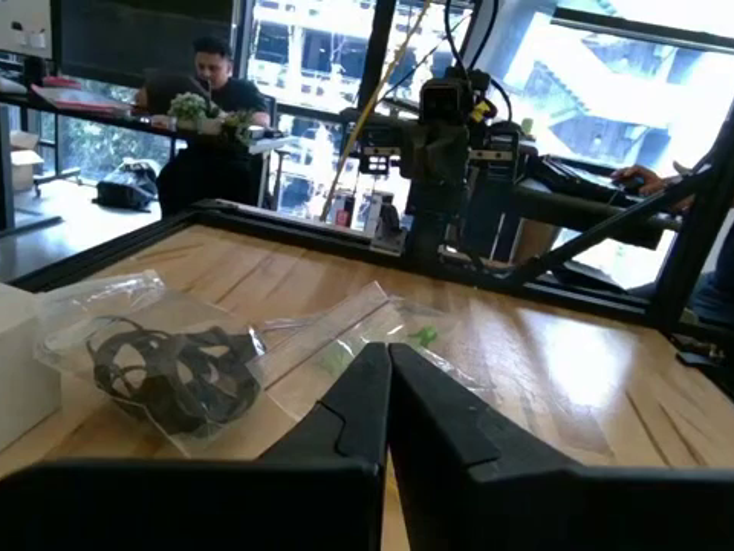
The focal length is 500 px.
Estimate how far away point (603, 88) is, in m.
2.654
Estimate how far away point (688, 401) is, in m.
0.535
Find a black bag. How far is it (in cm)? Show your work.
Location: (129, 189)
Opposite edges: (125, 209), (128, 159)
Apparent size = √((128 - 125)² + (209 - 159)²) = 50 px
Physical size ≈ 38.1 cm
Distance = focal length · physical size / apparent size = 500 · 38.1 / 50 = 381.0 cm
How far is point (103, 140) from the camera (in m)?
3.738
